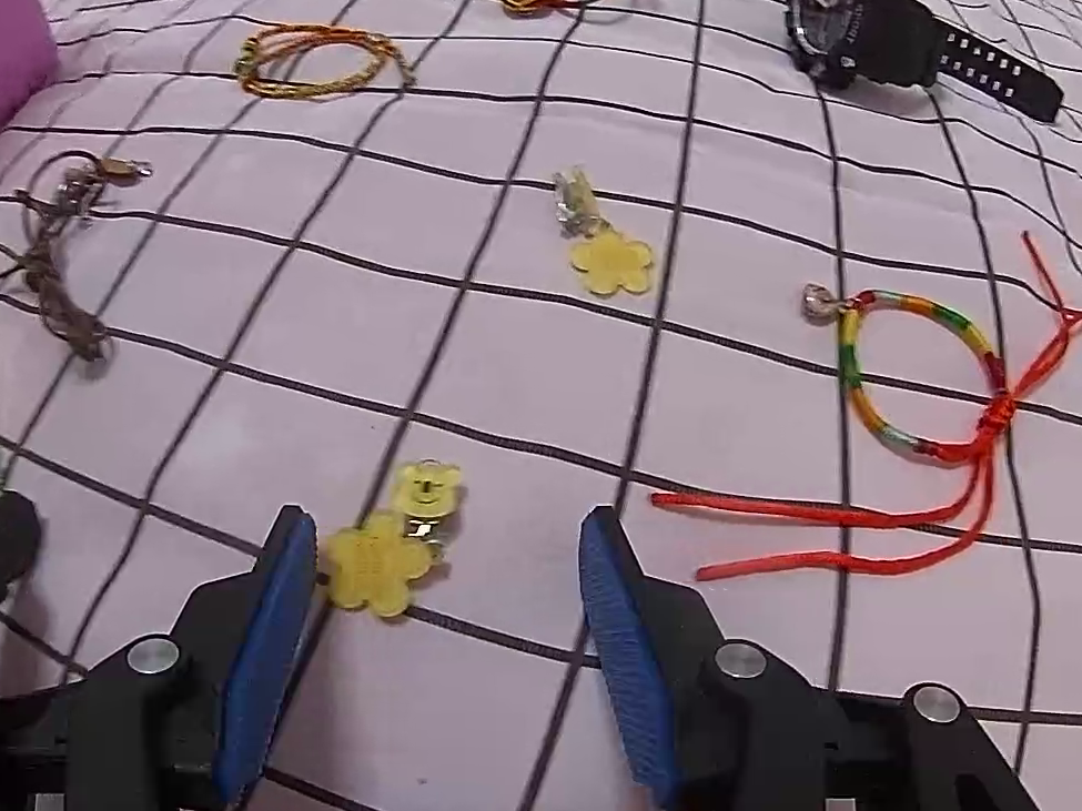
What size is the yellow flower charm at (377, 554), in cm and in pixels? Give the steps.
Physical span ≈ 2.1 cm
Edge pixels: (347, 609), (400, 515)
Apparent span = sqrt((400 - 347)^2 + (609 - 515)^2) = 108 px
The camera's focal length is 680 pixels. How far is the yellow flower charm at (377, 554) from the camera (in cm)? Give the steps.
Depth = focal length * physical span / apparent span = 680 * 2.1 / 108 = 13.2 cm
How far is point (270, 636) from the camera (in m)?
0.09
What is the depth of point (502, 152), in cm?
19.0
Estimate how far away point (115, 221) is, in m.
0.19
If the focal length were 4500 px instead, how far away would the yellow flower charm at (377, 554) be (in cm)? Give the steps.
Depth = focal length * physical span / apparent span = 4500 * 2.1 / 108 = 87.5 cm
